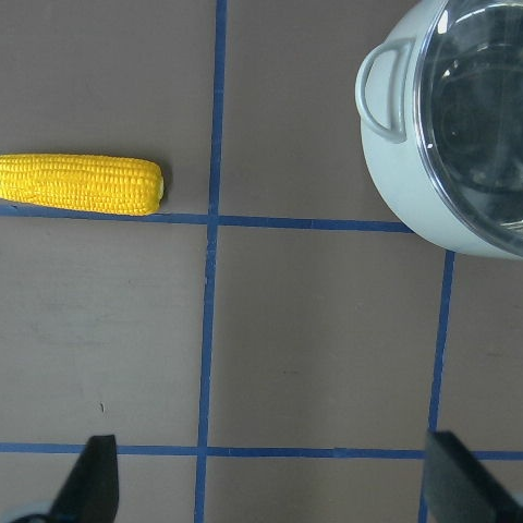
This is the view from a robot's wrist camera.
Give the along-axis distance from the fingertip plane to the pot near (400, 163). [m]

Still 0.243 m.

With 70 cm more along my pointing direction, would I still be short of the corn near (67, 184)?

no

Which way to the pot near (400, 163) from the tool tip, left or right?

The pot near (400, 163)? right.

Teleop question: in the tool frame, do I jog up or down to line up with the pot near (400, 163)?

To aim directly at the pot near (400, 163), the end effector must shift, in its own frame, up.

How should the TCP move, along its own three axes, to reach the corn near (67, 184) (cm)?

Move 15.2 cm left, 9.6 cm up and 28.9 cm forward.

